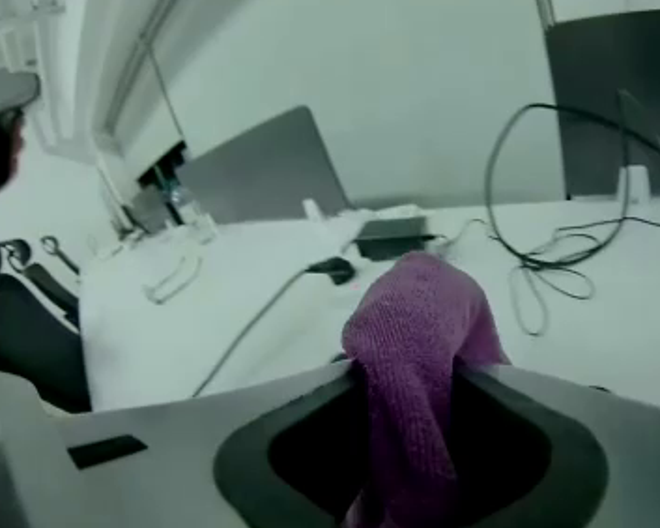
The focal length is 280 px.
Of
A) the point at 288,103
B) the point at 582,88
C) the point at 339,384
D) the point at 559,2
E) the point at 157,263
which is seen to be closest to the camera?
the point at 339,384

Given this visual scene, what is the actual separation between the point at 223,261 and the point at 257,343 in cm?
39.7

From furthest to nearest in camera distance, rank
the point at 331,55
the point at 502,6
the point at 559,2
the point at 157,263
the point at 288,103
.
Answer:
the point at 157,263
the point at 288,103
the point at 331,55
the point at 502,6
the point at 559,2

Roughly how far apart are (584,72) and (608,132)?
8.6cm

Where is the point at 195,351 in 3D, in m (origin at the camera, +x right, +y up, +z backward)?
(-0.209, -0.135, -0.444)

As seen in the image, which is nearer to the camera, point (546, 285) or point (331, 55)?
point (546, 285)

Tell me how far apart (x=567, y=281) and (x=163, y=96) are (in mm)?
1916

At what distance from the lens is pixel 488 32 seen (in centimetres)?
40.1

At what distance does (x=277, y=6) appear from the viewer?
2.198ft

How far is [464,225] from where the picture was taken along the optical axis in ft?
1.317

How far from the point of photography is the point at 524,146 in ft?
1.644

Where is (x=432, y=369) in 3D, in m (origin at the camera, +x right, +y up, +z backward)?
(0.033, -0.037, -0.091)

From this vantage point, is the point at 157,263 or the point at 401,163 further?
the point at 157,263

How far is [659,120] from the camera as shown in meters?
0.161

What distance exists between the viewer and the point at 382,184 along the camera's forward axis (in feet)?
2.731

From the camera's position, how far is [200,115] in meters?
1.244

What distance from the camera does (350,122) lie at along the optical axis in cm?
76.7

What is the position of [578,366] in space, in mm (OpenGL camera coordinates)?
(185, -91, -165)

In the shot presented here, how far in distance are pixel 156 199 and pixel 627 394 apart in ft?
5.838

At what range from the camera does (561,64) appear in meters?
0.208

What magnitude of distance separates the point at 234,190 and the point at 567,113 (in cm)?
85.3

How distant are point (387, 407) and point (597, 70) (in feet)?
1.322

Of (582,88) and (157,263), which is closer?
(582,88)
